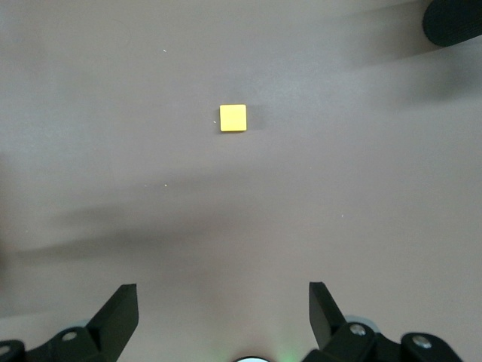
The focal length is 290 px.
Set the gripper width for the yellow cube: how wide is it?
5.1 cm.
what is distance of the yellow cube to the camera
56.3 cm.
